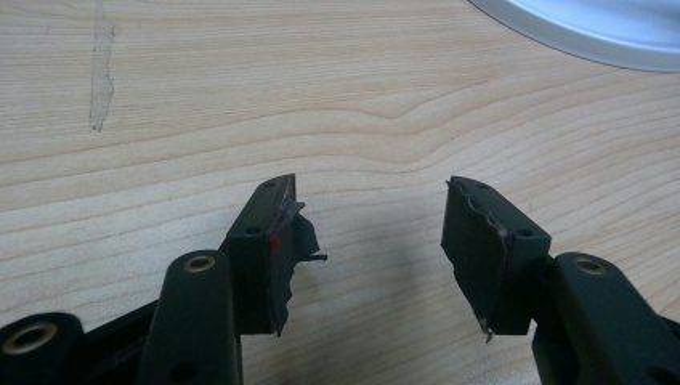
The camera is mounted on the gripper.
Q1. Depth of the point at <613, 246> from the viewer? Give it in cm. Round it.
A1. 14 cm

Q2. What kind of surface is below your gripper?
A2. A light wood-grain tabletop

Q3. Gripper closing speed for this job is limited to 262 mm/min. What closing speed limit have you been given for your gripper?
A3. 262 mm/min

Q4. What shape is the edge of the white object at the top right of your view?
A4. Curved, like part of a circle

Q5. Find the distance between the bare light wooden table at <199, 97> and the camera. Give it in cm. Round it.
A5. 16 cm

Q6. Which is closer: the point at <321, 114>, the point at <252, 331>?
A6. the point at <252, 331>

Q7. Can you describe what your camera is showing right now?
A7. My two dark gripper fingers, with torn, ragged padding on their inner faces, are open over a pale wood-grain surface, with a strip of clear tape at the upper left and part of a rounded white object at the upper right.

